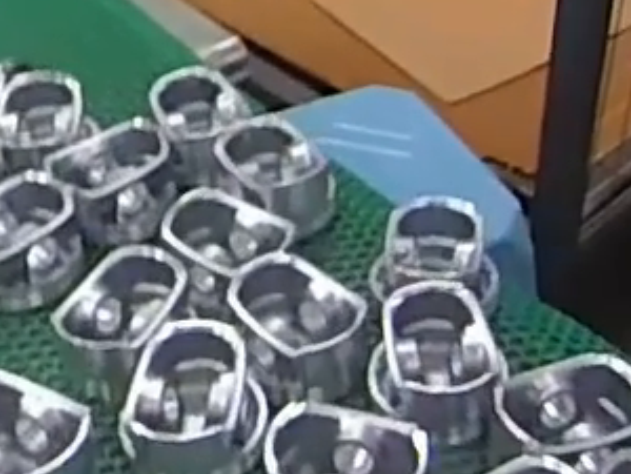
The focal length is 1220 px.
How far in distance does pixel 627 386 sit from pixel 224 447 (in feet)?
0.684

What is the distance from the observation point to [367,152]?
4.010ft

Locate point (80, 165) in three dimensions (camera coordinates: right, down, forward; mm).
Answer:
(-150, -46, 797)

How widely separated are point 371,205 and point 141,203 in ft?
0.488

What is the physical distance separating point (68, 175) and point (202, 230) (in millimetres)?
105

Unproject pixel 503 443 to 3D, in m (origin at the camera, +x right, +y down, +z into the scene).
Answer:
(0.096, 0.105, 0.617)

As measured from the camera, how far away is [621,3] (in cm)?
128.6

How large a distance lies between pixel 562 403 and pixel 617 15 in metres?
0.776

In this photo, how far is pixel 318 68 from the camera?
1717mm

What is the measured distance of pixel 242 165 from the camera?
2.589 feet

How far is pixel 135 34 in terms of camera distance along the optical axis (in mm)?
982

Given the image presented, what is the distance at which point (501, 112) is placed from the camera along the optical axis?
1.609 metres

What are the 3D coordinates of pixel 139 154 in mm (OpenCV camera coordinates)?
(-112, -53, 795)

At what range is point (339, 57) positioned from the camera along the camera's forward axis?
1.702m

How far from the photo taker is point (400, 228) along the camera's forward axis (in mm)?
742

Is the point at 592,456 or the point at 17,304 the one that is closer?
the point at 592,456

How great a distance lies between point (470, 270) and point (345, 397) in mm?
101

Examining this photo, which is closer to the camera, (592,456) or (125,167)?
(592,456)

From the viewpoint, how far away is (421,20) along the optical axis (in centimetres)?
175.0

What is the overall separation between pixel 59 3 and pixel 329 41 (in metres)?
0.738
